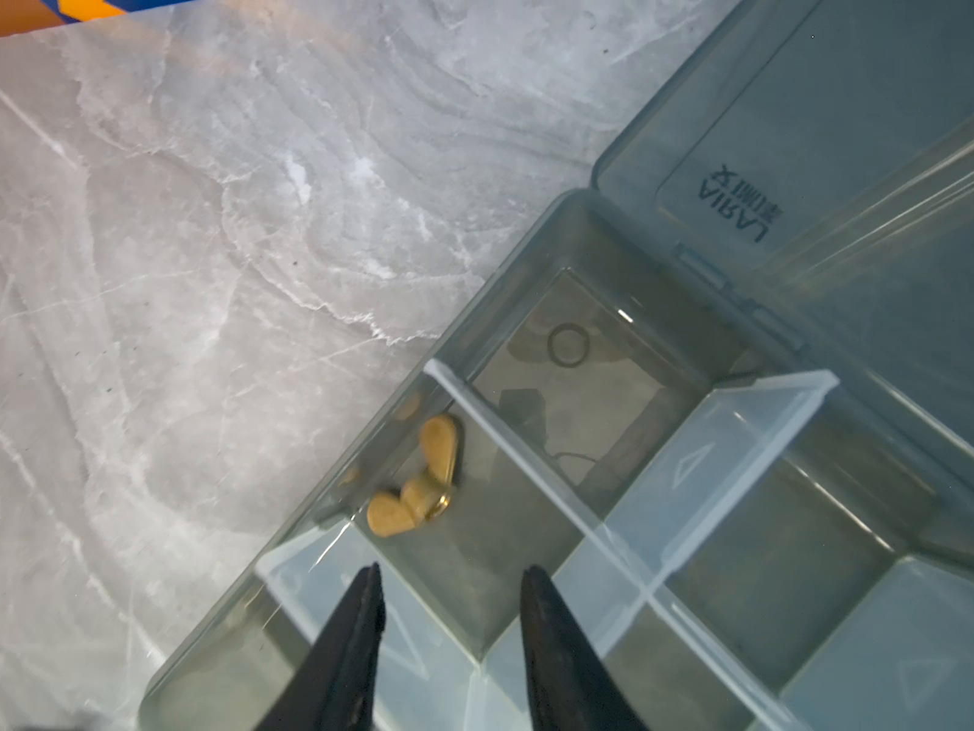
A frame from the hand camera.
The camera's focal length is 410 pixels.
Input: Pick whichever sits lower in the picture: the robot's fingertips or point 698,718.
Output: In the picture, point 698,718 appears lower than the robot's fingertips.
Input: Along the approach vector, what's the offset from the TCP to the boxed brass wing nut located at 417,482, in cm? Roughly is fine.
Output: That'd be 5 cm.
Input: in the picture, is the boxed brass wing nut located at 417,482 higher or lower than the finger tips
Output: In the picture, the boxed brass wing nut located at 417,482 appears higher than the finger tips.
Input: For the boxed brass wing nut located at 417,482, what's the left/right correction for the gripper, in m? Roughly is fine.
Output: 0.01 m left, roughly.
